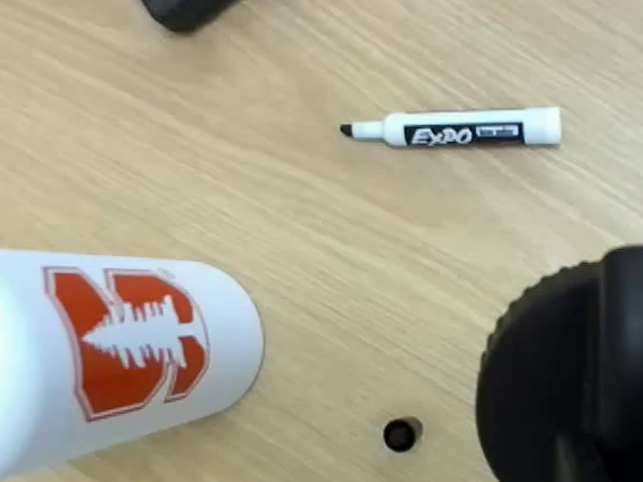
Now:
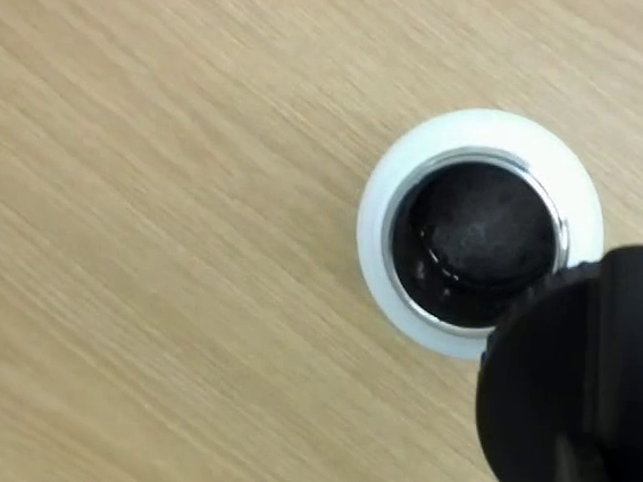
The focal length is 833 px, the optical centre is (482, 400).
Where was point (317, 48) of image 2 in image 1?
[8, 211]
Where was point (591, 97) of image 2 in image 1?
[258, 216]
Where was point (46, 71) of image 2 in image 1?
out of view
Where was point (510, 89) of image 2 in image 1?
[183, 220]
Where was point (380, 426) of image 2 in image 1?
out of view
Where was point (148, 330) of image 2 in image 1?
out of view
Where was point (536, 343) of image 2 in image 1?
moved
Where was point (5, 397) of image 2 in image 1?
out of view
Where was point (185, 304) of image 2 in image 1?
out of view
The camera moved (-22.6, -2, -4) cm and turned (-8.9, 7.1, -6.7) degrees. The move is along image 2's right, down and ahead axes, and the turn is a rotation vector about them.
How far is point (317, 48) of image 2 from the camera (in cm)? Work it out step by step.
Match in image 1: (8, 211)
Lens distortion: small
Corrected for the turn = (8, 211) rotated by (8.9, -7.1, 6.7) degrees = (-135, -24)
Parallax in x = -135 − 317 = -452 px
Pixels from centre = -135 − 482 = -617 px
Depth = (focal length × move right − pixels from centre × move ahead) / parallax = (833 × (-22.6) − (-617) × (-4)) / (-452) = (-18825.8 − 2468) / (-452) = -21293.8 / (-452) = 47.1 cm
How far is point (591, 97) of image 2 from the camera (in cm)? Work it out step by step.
Match in image 1: (258, 216)
Lens distortion: small
Corrected for the turn = (258, 216) rotated by (8.9, -7.1, 6.7) degrees = (161, 29)
Parallax in x = 161 − 591 = -430 px
Pixels from centre = 161 − 482 = -321 px
Depth = (focal length × move right − pixels from centre × move ahead) / parallax = (833 × (-22.6) − (-321) × (-4)) / (-430) = (-18825.8 − 1284) / (-430) = -20109.8 / (-430) = 46.8 cm
